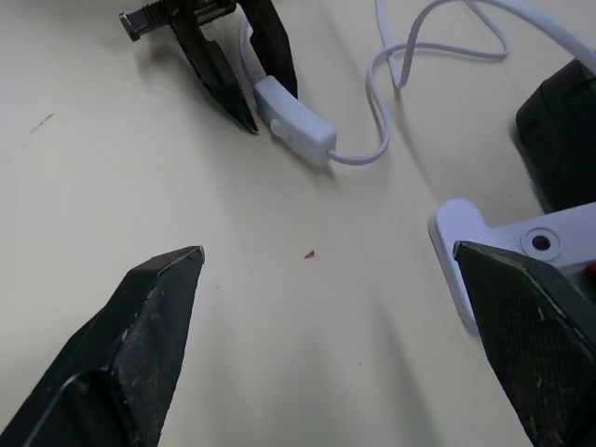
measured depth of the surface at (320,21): 0.29 meters.
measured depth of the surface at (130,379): 0.06 meters.
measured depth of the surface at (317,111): 0.24 meters.
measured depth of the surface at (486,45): 0.33 meters.
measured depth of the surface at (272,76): 0.22 meters.
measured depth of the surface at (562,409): 0.06 meters.
